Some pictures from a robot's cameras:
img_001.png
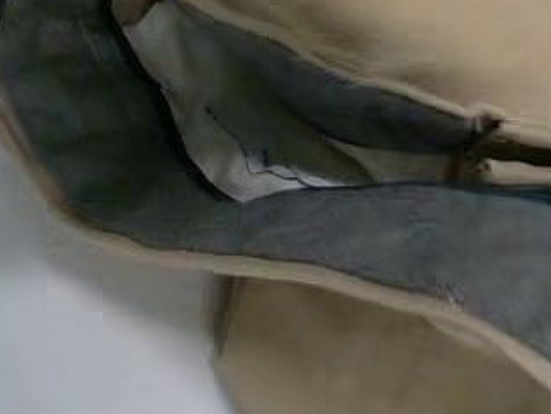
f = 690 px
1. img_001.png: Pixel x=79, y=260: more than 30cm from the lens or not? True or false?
False
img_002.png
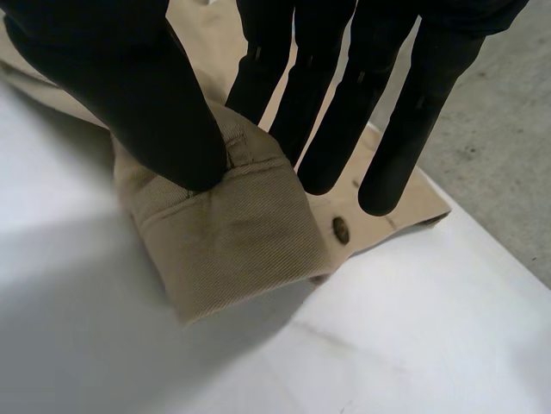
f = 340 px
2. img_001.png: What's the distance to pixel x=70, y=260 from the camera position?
About 18.1cm
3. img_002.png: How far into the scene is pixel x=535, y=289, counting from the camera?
About 47.6cm
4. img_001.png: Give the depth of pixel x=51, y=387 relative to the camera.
About 17.1cm
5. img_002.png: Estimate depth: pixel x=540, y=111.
About 49.7cm
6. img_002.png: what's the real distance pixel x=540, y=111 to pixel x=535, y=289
About 25.9cm
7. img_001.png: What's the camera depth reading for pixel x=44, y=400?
About 17.0cm
